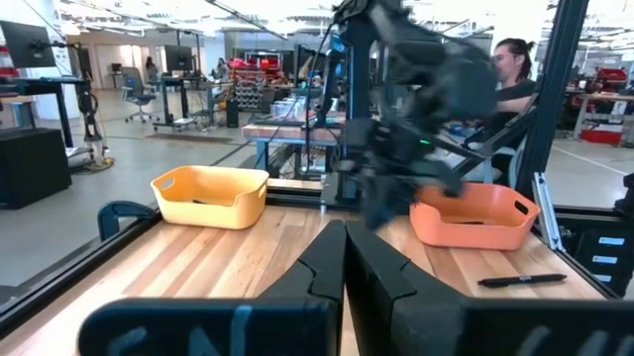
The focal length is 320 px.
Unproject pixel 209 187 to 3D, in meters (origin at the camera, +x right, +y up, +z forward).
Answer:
(-0.237, -0.014, 0.694)

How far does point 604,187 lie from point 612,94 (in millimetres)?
2072

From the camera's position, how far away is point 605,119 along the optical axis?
14.627 feet

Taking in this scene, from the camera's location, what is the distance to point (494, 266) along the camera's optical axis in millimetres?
503

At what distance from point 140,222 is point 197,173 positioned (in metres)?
0.158

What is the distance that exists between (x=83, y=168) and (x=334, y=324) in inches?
171.12

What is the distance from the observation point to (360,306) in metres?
0.081

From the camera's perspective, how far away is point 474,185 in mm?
636

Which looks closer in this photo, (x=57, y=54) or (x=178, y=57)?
(x=57, y=54)

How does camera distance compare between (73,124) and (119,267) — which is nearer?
(119,267)

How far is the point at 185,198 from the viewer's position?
0.679 metres

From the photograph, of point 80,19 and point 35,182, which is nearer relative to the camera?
point 35,182

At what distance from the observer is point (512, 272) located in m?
0.490

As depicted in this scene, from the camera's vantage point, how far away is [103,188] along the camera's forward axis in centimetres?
305.0

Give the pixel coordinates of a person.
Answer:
[510,64]

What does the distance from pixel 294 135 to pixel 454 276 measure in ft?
4.488

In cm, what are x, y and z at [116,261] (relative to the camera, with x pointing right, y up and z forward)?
(-30.9, -12.3, 48.5)

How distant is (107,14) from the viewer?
4276 mm
